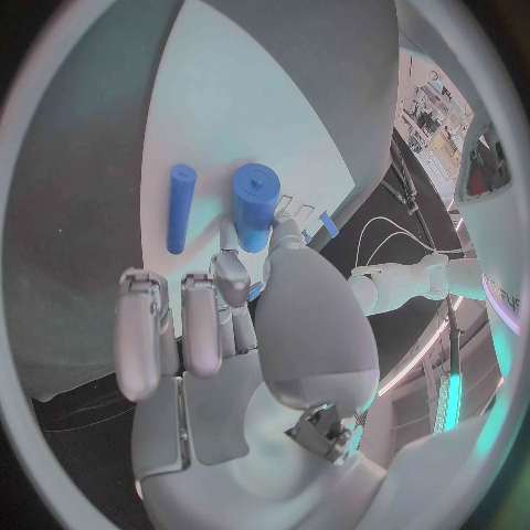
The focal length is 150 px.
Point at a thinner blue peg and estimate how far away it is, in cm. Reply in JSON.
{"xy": [181, 205], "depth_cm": 7.3}
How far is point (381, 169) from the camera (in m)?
0.373
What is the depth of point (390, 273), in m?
0.314
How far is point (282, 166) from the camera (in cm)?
12.1
